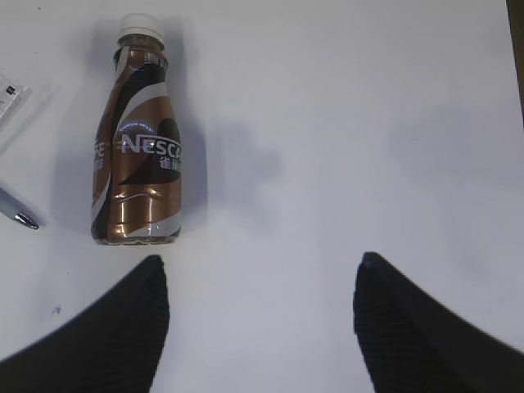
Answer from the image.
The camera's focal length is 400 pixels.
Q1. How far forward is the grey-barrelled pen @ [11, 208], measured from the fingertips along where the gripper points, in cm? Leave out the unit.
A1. 16.3

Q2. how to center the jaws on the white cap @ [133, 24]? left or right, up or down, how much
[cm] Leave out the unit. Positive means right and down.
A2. [-8.5, -5.6]

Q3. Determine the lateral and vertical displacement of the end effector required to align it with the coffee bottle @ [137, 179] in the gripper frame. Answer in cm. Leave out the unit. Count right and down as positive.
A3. [-7.5, 3.1]

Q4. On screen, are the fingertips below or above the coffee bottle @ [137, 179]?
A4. below

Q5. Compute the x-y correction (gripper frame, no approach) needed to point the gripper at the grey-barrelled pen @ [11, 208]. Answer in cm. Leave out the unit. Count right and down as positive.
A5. [-17.6, 6.6]

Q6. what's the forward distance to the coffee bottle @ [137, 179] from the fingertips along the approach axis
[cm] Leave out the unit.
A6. 13.4

